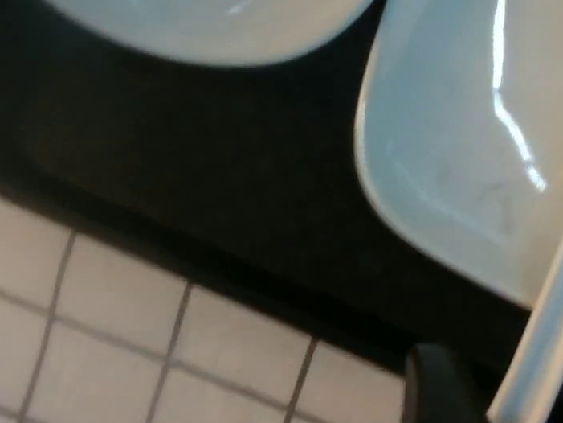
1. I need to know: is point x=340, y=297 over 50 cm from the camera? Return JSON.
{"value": false}
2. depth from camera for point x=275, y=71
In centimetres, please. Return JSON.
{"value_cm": 24.2}
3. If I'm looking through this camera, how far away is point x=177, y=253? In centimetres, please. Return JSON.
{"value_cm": 25.8}
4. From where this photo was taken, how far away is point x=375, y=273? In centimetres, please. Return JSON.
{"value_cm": 24.2}
